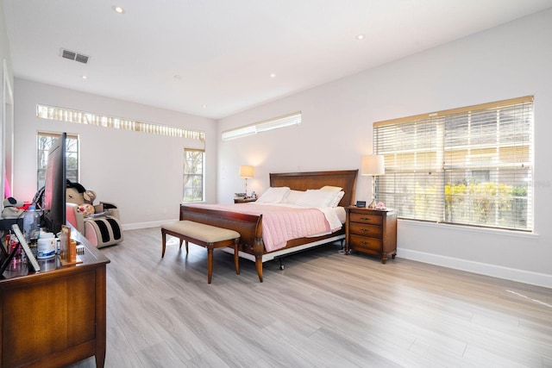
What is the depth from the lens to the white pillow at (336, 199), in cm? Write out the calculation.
Edge pixels: (341, 190), (332, 207)
Physical size parallel to the image plane ≈ 32.6 cm
Size in pixels = √((341 - 332)² + (207 - 190)²) = 19 px
Focal length ≈ 260 px
Depth = focal length · physical size / size in pixels = 260 · 32.6 / 19 = 446.1 cm
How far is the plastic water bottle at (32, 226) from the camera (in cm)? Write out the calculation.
Edge pixels: (33, 204), (28, 242)
Physical size parallel to the image plane ≈ 28.6 cm
Size in pixels = √((33 - 28)² + (242 - 204)²) = 38 px
Depth = focal length · physical size / size in pixels = 260 · 28.6 / 38 = 195.7 cm
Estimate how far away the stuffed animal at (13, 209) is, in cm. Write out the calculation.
Edge pixels: (1, 210), (24, 210)
Physical size parallel to the image plane ≈ 22.1 cm
Size in pixels = 24 - 1 = 23 px
Depth = focal length · physical size / size in pixels = 260 · 22.1 / 23 = 249.8 cm
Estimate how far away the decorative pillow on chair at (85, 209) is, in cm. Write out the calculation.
Edge pixels: (77, 210), (94, 210)
Physical size parallel to the image plane ≈ 31.2 cm
Size in pixels = 94 - 77 = 17 px
Depth = focal length · physical size / size in pixels = 260 · 31.2 / 17 = 477.2 cm
